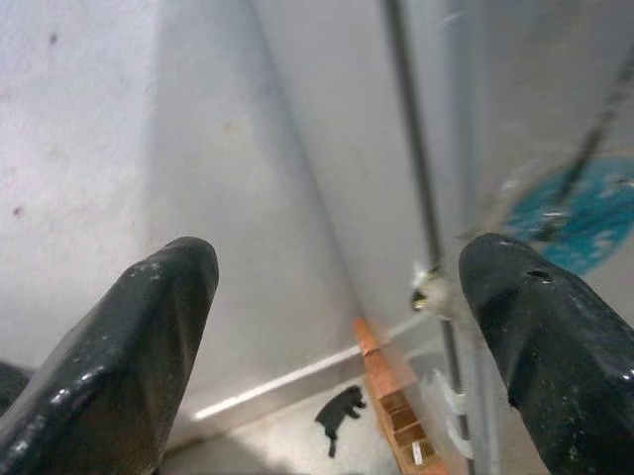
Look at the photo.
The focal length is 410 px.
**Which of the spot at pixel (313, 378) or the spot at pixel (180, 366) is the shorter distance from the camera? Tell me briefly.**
The spot at pixel (180, 366), by the look of it.

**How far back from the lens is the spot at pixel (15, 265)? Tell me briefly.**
62.4 centimeters or so.

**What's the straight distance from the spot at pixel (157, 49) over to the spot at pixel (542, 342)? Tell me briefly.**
Roughly 57.6 centimeters in a straight line.

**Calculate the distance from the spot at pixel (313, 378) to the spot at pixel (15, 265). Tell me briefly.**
Just about 61.3 centimeters.

